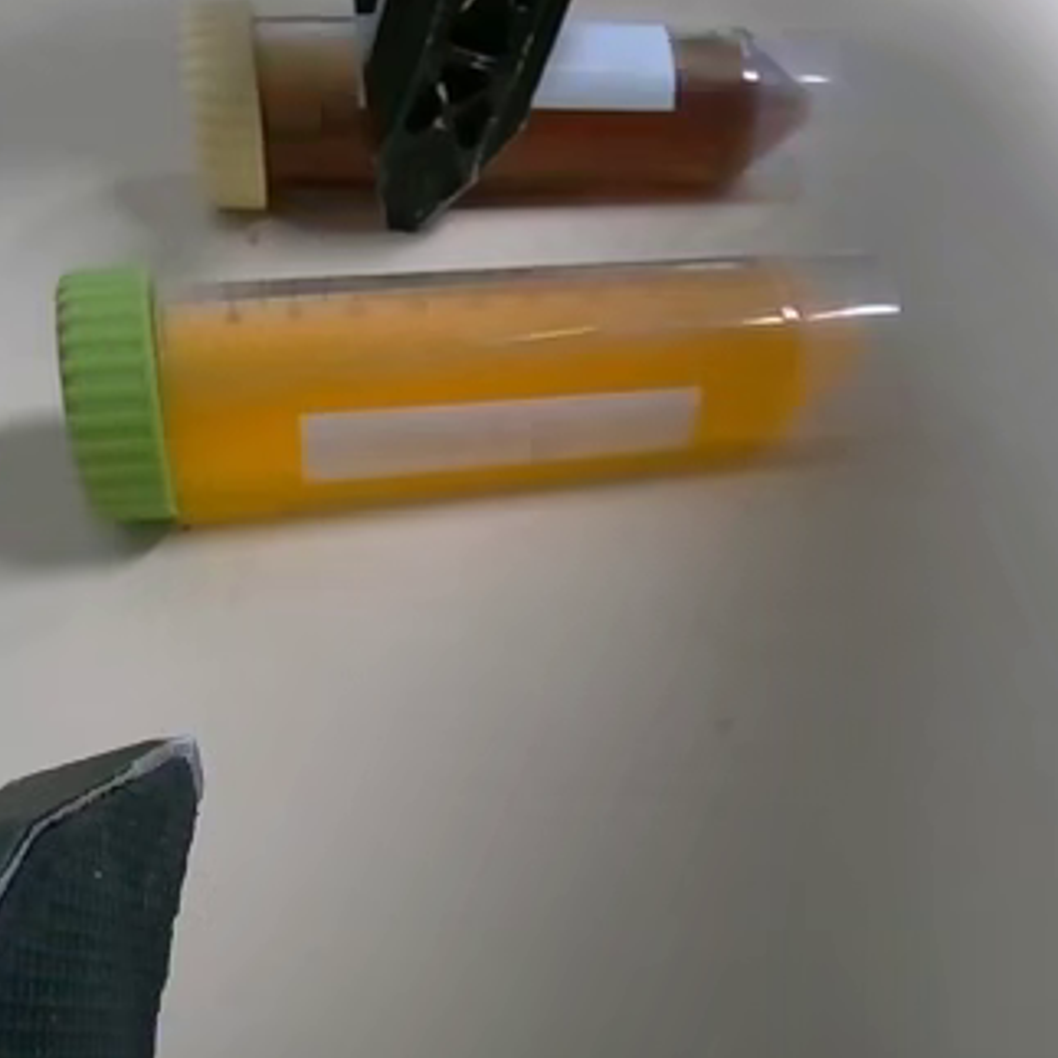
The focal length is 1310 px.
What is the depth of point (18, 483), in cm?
18.5
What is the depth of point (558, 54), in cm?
21.9
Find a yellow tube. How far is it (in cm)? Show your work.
Position in the image: (309, 397)
Endpoints: (68, 399), (824, 384)
Size in the image = √((824 - 68)² + (399 - 384)²) = 756 px
Actual size ≈ 10.5 cm
Distance from the camera = focal length × actual size / size in the image = 1310 × 10.5 / 756 = 18.2 cm
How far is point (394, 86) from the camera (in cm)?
20.2
